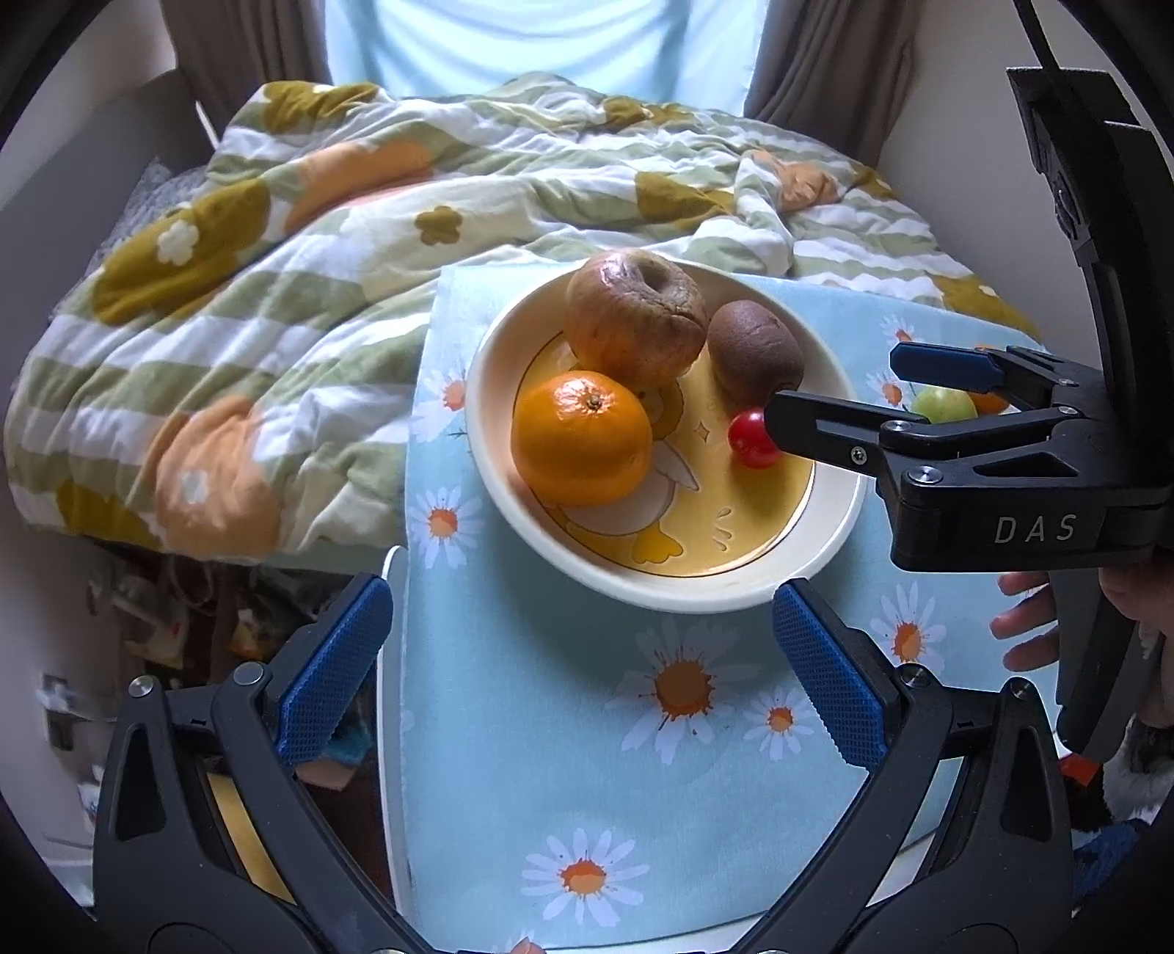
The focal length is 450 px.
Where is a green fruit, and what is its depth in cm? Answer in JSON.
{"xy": [945, 404], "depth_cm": 21.1}
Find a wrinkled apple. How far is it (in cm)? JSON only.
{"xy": [635, 316], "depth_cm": 18.3}
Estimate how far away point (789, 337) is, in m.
0.219
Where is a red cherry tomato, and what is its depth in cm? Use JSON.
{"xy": [750, 441], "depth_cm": 19.9}
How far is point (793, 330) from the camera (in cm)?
23.7
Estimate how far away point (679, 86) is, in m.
1.069
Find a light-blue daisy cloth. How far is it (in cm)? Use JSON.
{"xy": [588, 808], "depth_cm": 14.3}
